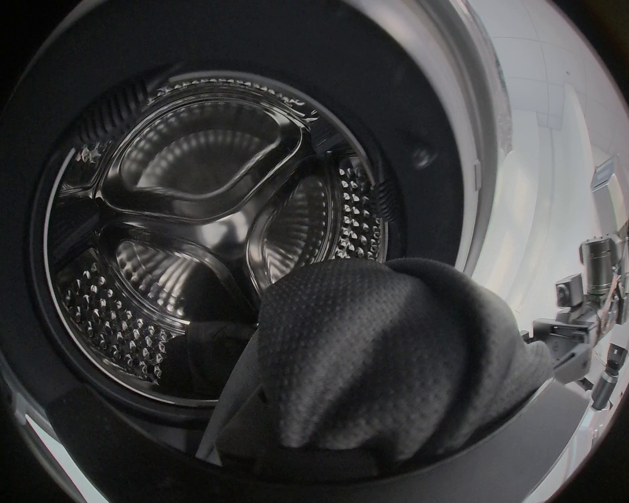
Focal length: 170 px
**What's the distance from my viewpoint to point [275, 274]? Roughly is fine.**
Somewhere near 377mm.

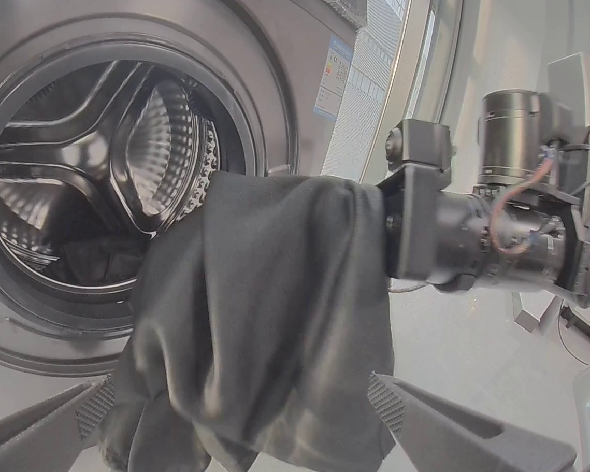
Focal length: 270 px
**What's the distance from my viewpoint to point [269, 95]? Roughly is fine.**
Somewhere near 300mm.

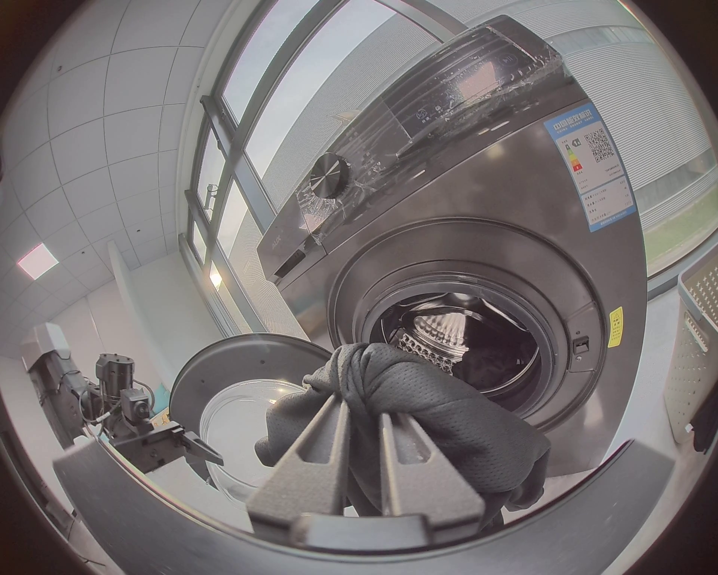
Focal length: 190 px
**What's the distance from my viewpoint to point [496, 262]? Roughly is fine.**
Somewhere near 185mm.

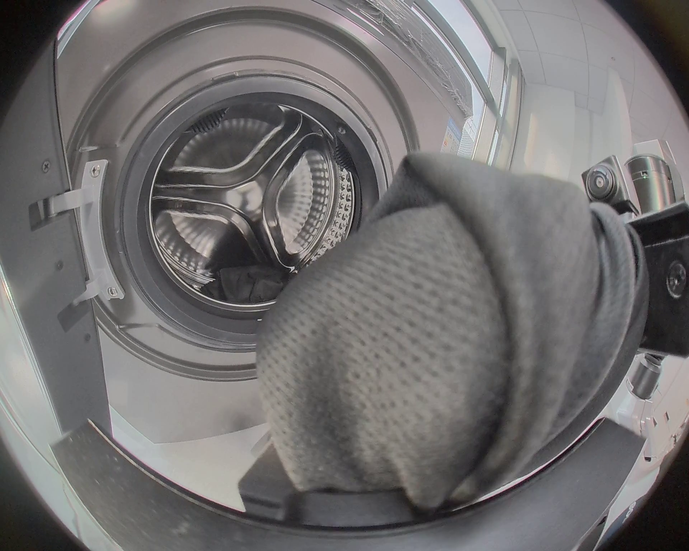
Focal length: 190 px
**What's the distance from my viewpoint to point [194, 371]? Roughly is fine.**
Somewhere near 197mm.

